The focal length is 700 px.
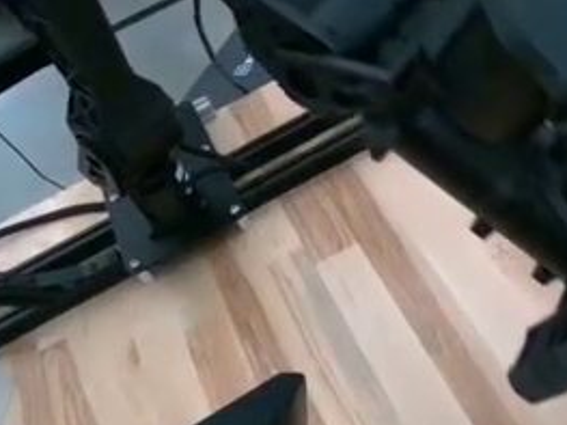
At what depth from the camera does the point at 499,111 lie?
284 millimetres

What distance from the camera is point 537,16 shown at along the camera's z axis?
0.842 ft

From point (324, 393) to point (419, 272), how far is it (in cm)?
13.3

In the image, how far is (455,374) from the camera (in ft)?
1.693

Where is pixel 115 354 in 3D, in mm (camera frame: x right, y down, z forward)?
(-149, 131, 662)

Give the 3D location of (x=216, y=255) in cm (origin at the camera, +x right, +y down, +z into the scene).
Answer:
(-6.1, 4.3, 70.1)

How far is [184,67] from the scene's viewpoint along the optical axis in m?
2.518

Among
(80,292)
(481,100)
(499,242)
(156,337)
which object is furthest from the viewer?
(80,292)

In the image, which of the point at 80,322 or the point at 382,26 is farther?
the point at 80,322

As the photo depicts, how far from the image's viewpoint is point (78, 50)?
0.550 m

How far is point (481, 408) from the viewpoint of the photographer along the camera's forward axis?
489 mm

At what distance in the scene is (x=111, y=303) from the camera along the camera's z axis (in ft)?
2.329

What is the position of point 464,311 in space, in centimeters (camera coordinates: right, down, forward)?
(14.7, 8.0, 55.0)

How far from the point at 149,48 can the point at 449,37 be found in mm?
2493

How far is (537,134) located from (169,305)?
1.449 ft

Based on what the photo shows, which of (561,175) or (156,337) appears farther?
(156,337)

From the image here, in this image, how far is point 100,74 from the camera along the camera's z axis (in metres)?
0.571

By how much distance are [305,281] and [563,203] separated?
0.342 metres

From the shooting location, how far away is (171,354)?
25.09 inches

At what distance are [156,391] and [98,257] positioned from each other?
6.61 inches

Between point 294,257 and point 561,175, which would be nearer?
point 561,175

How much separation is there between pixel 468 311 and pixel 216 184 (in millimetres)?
293

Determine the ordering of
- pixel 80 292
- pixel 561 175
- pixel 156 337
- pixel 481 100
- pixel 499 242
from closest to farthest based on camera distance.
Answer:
pixel 481 100, pixel 561 175, pixel 499 242, pixel 156 337, pixel 80 292
